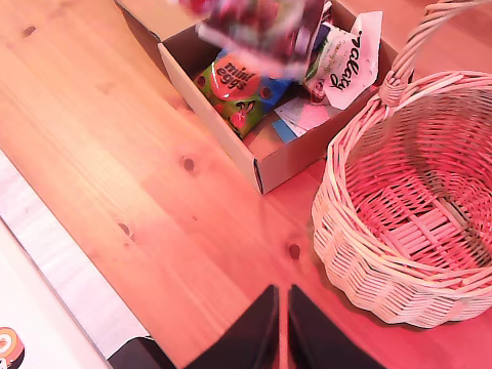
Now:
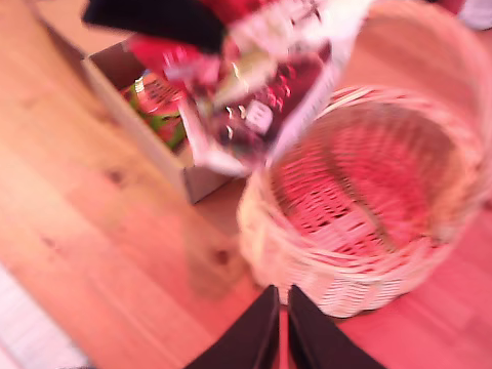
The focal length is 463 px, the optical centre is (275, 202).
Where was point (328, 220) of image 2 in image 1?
[409, 217]
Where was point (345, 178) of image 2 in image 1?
[430, 171]
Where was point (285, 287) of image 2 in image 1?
[361, 292]
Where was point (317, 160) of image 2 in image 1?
[398, 151]
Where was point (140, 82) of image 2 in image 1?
[213, 66]
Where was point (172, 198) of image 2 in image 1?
[244, 187]
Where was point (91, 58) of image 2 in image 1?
[165, 42]
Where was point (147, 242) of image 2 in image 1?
[218, 232]
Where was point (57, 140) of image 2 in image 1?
[134, 126]
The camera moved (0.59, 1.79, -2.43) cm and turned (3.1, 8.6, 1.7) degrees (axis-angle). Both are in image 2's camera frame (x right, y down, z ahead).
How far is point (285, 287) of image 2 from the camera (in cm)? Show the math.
Same point in image 1: (361, 292)
Lens distortion: small
Without the rotation = (361, 292) rotated by (-3.1, -8.6, -1.7) degrees = (294, 315)
Parallax in y = 315 - 287 = 28 px
Pixels from centre = 315 - 202 = 113 px
Depth = (focal length * move down - pixels from centre * move ahead) / parallax = (463 * 1.79 - 113 * (-2.43)) / 28 = (828.77 - (-274.59)) / 28 = 1103.36 / 28 = 39.4 cm
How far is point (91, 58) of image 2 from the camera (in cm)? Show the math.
Same point in image 1: (165, 42)
Lens distortion: small
Without the rotation = (165, 42) rotated by (-3.1, -8.6, -1.7) degrees = (86, 67)
Parallax in y = 67 - 58 = 9 px, too small to triangulate
Estimated depth ≈ 52.0 cm
